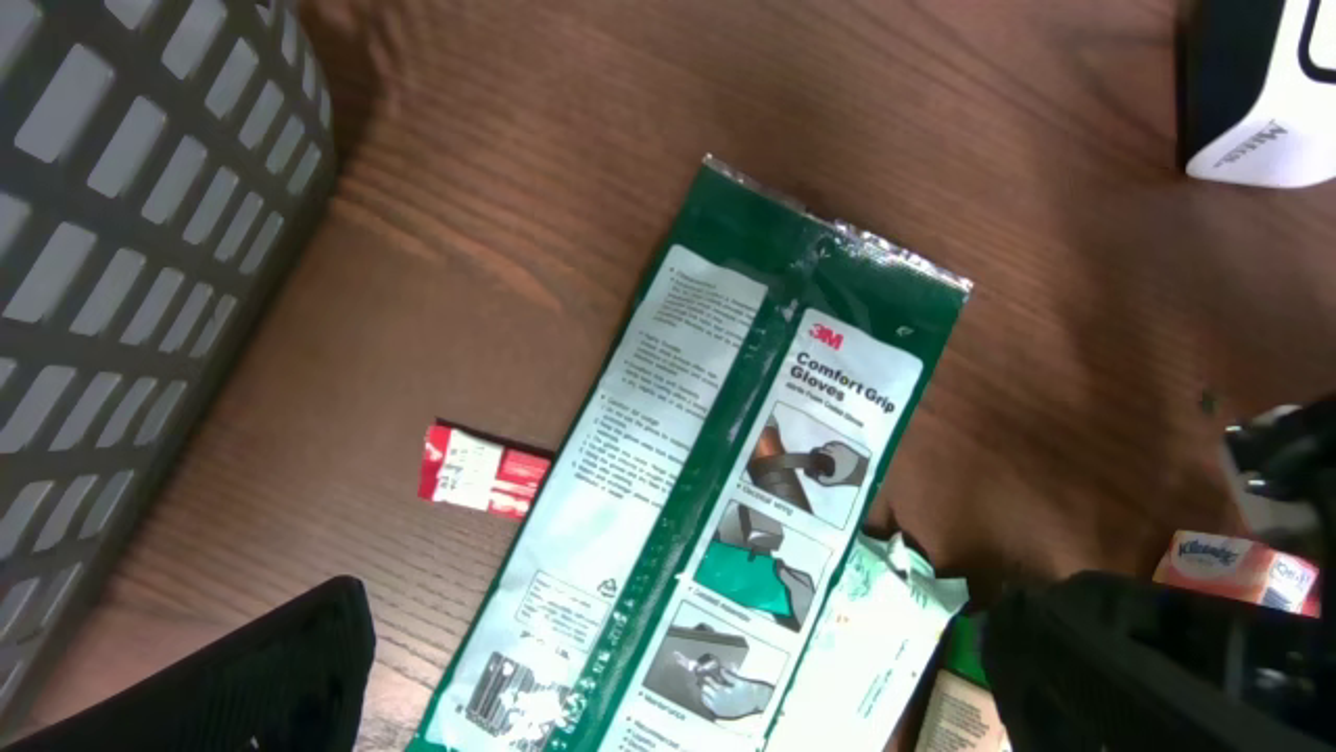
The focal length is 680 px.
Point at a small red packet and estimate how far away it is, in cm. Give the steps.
Pixel: (485, 471)
Opposite edges: (424, 457), (536, 489)
Apparent span = sqrt((536 - 424)^2 + (489 - 457)^2) = 116 px
True span: about 5.2 cm
Distance = focal length * true span / apparent span = 680 * 5.2 / 116 = 30.5 cm
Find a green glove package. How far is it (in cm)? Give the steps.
Pixel: (633, 648)
Opposite edges: (561, 452), (829, 586)
Apparent span = sqrt((829 - 561)^2 + (586 - 452)^2) = 300 px
True span: about 12.9 cm
Distance = focal length * true span / apparent span = 680 * 12.9 / 300 = 29.2 cm
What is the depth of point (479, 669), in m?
0.28
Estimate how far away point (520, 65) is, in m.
0.33
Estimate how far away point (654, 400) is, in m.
0.30
